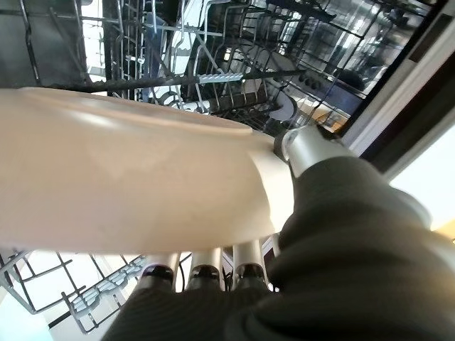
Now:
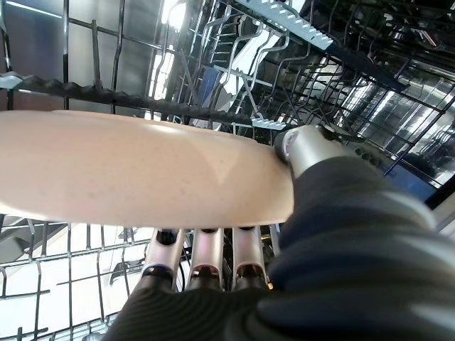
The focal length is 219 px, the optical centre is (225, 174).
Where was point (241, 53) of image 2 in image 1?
[188, 7]
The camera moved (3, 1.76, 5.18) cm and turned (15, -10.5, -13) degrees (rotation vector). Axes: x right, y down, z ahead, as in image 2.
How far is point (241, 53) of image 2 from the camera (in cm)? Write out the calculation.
In image 1: (188, 7)
Lens distortion: small
Without the rotation = (188, 7) rotated by (-15, 10.5, 13) degrees = (258, 85)
Parallax in y = 85 - 53 = 32 px
Pixels from centre = 85 - 174 = -89 px
Depth = (focal length * move down - pixels from centre * move ahead) / parallax = (219 * 1.76 - (-89) * 5.18) / 32 = (385.44 - (-461.02)) / 32 = 846.46 / 32 = 26.5 cm
